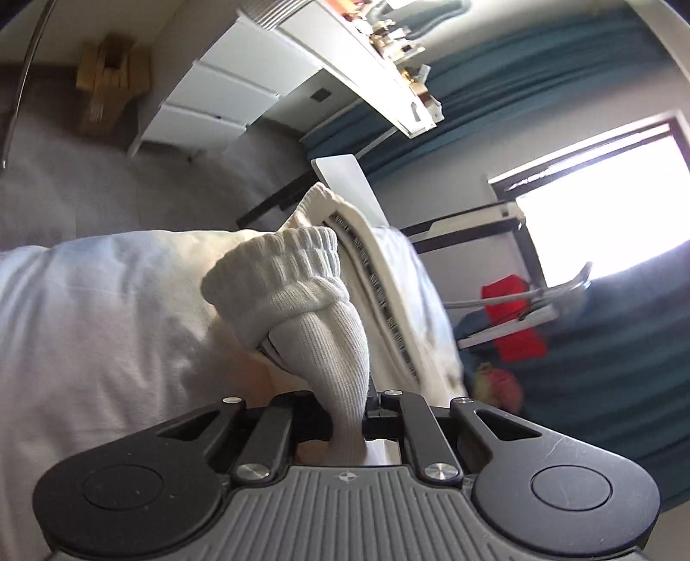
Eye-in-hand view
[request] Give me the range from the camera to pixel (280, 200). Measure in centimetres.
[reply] About 113.8 cm
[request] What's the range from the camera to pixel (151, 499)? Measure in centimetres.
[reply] About 4.5 cm
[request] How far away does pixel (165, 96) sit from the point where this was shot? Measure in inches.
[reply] About 27.0 in
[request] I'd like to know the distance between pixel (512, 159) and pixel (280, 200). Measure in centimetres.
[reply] About 129.4 cm
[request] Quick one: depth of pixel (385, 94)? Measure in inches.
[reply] About 45.1 in
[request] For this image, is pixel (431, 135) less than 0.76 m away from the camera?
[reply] No
